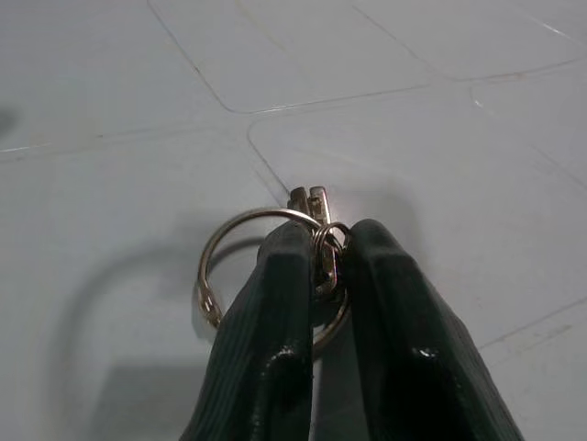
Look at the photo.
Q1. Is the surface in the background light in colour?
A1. Yes, the surface is a pale grey or white.

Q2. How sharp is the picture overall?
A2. Slightly soft and grainy

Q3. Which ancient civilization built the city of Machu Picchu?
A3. The Inca

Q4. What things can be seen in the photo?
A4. Two dark gripper fingers, metal rings with a small metal piece attached, and a pale surface with thin lines on it.

Q5. please estimate depth for the point @ (326, 266)
I need it in m. Roughly is fine.
A5. 0.11 m

